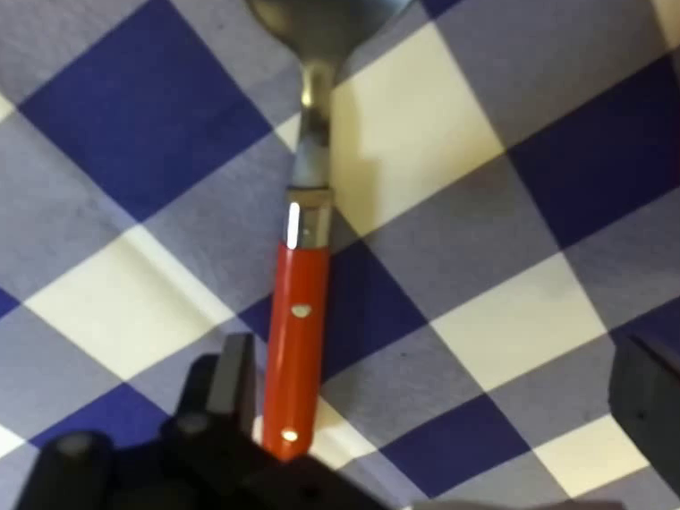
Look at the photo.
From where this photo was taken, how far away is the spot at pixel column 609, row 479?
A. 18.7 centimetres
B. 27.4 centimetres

B

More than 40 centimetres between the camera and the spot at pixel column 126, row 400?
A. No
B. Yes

A

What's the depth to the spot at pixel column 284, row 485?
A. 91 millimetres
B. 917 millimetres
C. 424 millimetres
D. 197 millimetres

A

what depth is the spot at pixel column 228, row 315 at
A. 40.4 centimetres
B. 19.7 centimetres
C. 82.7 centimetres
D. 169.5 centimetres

B

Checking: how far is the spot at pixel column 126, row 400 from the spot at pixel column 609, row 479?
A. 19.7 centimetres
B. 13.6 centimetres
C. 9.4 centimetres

A

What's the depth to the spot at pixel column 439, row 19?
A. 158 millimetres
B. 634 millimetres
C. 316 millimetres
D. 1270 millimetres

A

